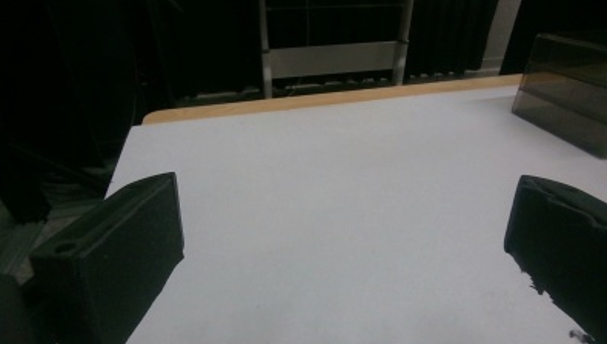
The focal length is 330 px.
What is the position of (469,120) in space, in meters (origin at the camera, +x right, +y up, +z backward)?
(0.217, 0.067, -0.429)

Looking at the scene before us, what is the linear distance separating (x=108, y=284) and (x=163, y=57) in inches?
62.14

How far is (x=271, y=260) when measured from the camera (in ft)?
0.783

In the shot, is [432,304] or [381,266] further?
[381,266]

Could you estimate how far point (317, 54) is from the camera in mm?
1777

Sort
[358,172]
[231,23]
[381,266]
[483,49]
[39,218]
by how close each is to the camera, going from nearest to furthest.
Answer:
[381,266], [358,172], [39,218], [231,23], [483,49]

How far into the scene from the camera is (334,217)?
27.6 cm

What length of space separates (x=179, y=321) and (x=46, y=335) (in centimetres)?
15.8

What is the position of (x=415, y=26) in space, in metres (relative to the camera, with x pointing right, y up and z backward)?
(0.773, 1.000, -2.273)

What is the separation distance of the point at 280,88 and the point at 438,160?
6.066ft

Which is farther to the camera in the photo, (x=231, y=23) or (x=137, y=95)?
(x=231, y=23)

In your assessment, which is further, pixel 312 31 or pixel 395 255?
pixel 312 31

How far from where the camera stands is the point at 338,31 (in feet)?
6.717

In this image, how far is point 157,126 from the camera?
42.8 centimetres

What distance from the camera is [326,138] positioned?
0.393 m

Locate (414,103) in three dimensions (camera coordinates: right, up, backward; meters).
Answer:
(0.160, 0.099, -0.477)

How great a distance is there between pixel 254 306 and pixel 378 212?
129 mm

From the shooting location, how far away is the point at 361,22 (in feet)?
6.735

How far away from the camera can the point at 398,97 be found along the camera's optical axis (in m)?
0.497

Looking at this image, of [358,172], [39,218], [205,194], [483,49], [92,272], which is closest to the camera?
[92,272]

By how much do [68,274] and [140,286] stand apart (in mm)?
17

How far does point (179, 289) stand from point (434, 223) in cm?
19.6

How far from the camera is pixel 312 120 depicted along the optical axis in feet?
1.424
